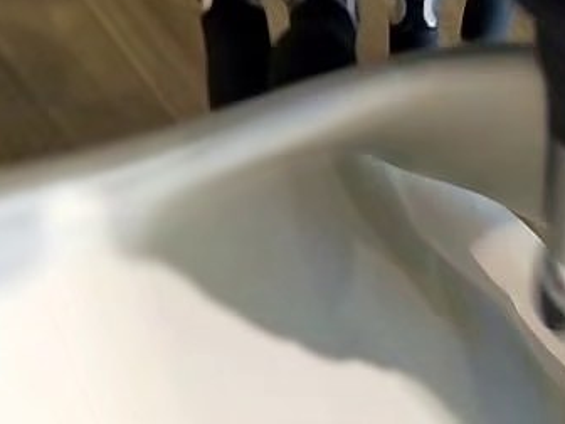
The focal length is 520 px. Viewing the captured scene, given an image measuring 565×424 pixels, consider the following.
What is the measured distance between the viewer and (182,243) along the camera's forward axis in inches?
5.14

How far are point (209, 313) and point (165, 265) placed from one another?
0.050ft

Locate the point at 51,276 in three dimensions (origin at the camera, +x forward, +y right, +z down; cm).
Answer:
(12.4, -4.8, 1.4)

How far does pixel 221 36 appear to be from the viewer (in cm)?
13.8

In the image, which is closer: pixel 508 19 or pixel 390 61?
pixel 390 61

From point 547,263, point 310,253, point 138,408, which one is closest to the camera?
point 547,263

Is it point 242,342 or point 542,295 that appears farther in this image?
point 242,342

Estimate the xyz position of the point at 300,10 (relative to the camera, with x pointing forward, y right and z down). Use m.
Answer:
(0.137, 0.005, -0.052)

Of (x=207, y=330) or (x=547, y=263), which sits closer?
(x=547, y=263)

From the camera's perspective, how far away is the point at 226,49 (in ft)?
0.456

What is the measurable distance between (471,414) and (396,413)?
23 millimetres

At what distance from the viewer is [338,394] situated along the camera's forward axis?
128mm

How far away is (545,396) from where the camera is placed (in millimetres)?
143

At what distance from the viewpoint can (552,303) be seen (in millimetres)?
97

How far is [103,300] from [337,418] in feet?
0.195

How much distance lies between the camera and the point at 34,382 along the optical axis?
0.118 m

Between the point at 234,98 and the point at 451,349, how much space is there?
0.090 metres

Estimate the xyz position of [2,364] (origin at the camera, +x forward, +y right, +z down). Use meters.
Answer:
(0.119, -0.055, 0.031)

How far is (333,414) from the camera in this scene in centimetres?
12.6

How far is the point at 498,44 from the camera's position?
9.3cm

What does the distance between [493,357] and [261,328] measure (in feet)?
0.225

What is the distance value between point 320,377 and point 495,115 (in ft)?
0.243

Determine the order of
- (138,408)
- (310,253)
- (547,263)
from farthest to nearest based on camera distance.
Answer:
(310,253), (138,408), (547,263)
